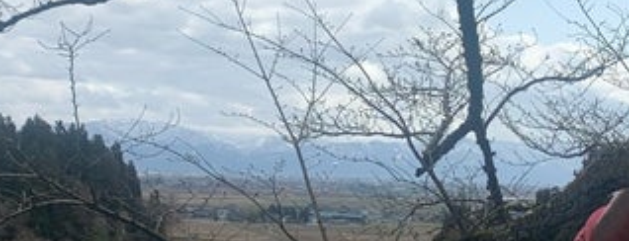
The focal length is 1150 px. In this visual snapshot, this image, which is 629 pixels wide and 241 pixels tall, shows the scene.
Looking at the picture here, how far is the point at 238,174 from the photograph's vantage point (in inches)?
172

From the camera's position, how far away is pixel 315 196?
13.7ft

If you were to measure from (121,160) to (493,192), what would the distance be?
4.41 feet

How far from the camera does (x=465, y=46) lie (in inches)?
144

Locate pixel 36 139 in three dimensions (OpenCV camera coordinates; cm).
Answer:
(-104, 7, 429)

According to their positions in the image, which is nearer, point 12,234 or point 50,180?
point 50,180

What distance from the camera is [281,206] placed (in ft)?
14.1

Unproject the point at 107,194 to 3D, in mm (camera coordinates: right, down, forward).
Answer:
(-734, 264, 4075)

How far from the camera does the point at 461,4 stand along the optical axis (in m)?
3.60

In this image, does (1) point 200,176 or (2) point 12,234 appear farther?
(2) point 12,234

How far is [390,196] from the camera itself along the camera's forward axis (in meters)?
4.03

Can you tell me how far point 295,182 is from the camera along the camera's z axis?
169 inches

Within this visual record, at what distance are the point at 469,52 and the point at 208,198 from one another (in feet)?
3.85

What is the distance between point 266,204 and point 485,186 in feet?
2.94

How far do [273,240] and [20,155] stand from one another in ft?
3.25

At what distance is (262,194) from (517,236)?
48.4 inches

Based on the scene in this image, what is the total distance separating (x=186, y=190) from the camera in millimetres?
4162

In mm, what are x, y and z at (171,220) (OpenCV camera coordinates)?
(-529, 369, 4234)

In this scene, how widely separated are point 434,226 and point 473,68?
69 centimetres

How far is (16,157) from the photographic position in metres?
3.86

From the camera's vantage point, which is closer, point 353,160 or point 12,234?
point 353,160
